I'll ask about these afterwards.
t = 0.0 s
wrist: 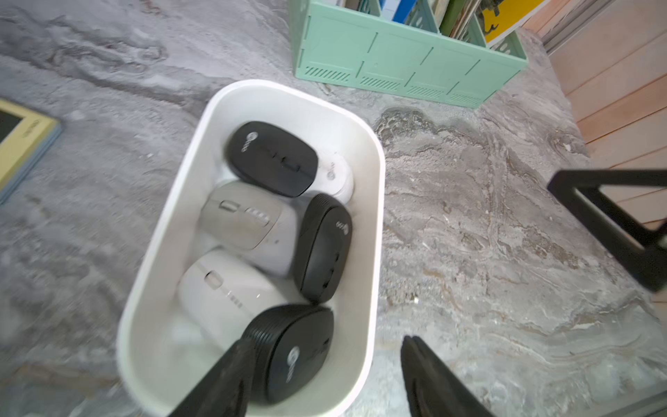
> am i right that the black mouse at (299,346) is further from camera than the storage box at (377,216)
no
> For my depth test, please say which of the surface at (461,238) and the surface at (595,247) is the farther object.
the surface at (595,247)
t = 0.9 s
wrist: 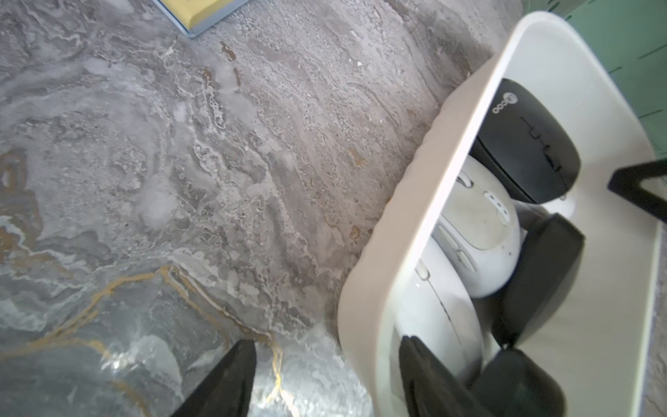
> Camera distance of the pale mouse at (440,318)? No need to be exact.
13 cm
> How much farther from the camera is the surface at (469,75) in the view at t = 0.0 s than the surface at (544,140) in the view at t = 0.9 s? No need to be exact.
19 cm
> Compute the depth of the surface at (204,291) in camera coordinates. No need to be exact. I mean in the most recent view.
12 cm
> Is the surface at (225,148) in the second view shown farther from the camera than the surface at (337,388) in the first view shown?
no
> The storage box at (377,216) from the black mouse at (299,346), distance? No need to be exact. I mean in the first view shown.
12 cm
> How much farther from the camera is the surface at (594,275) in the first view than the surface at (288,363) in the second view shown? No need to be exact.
25 cm
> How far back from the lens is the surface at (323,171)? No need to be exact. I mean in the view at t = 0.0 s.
24 cm
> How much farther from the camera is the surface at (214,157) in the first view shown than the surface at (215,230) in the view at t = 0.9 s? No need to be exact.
9 cm
